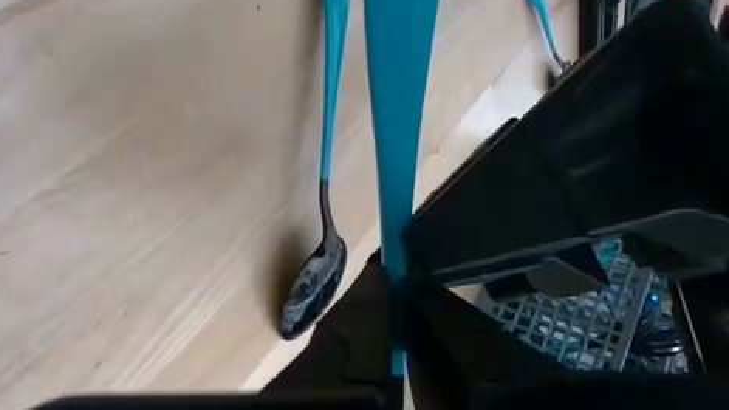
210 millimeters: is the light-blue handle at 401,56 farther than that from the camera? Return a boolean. false
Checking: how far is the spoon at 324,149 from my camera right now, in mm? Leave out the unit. 244
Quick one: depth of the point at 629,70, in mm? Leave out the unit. 116
